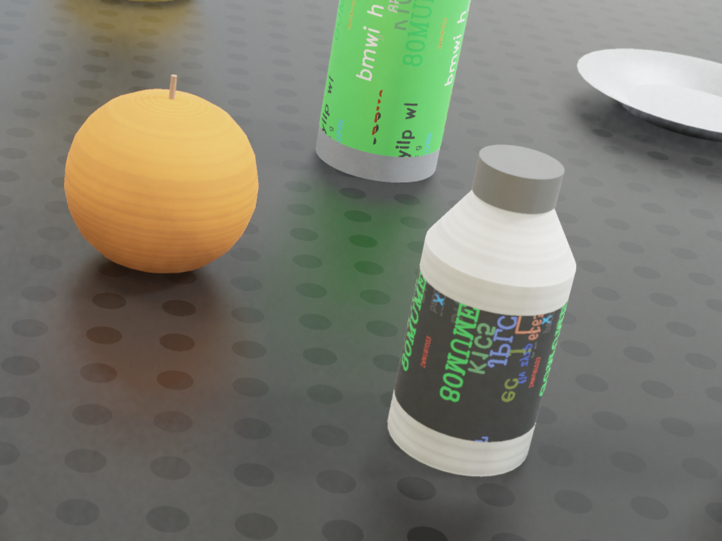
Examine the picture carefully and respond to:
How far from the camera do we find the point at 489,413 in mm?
488

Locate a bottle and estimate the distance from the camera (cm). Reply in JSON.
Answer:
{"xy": [485, 319], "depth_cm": 47.2}

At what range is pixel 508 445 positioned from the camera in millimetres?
499

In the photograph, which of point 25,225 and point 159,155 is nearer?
point 159,155

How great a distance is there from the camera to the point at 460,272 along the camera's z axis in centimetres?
47.0

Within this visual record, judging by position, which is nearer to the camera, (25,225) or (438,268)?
(438,268)

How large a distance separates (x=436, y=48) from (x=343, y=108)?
59 millimetres

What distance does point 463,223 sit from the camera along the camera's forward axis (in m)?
0.475

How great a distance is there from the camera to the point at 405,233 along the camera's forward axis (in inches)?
26.90

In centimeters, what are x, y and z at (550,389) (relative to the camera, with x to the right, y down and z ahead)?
(7.8, 4.9, 56.7)

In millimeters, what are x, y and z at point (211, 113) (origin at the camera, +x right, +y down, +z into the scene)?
(-63, -66, 578)

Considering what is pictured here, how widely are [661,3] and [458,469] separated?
82.4 cm

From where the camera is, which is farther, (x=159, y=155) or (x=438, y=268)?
(x=159, y=155)

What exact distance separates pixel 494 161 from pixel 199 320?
16.1cm

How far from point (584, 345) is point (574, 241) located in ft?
0.374

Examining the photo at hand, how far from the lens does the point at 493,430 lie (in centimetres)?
49.2

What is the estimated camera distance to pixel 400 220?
2.287 ft

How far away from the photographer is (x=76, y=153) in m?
0.571
